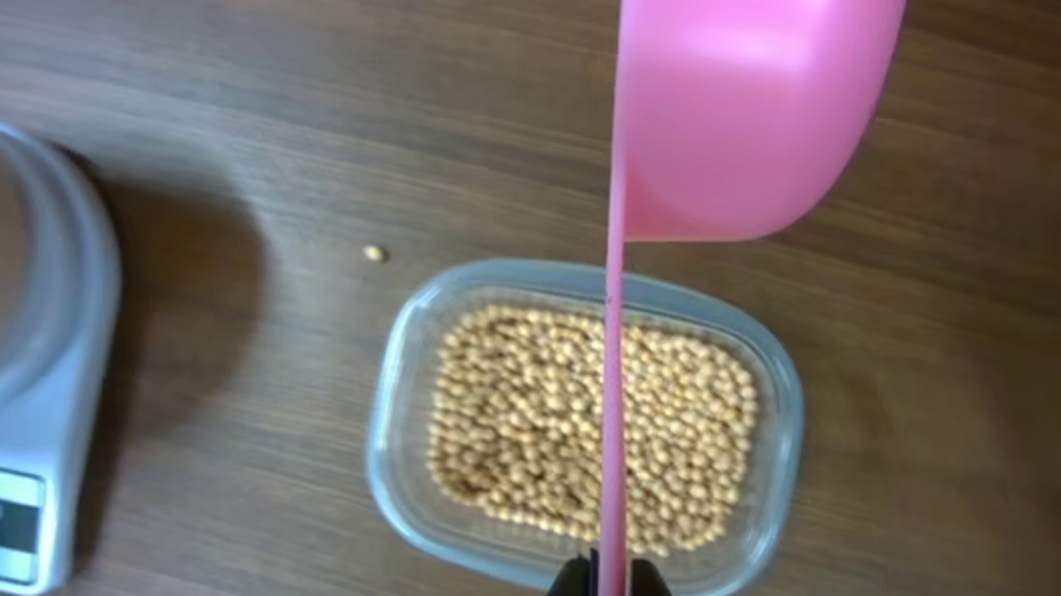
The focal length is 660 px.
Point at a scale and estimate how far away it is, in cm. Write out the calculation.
Pixel: (43, 349)
Edge pixels: (47, 145), (47, 590)
Apparent size = 590 - 145 = 445 px
Physical size ≈ 21.3 cm
Distance from the camera = focal length * physical size / apparent size = 660 * 21.3 / 445 = 31.6 cm
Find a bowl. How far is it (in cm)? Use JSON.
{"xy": [508, 550], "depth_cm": 25.0}
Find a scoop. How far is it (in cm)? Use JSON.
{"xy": [749, 63], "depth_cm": 10.6}
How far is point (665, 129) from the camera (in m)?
0.113
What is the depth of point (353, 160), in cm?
32.3
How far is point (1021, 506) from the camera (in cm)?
30.9
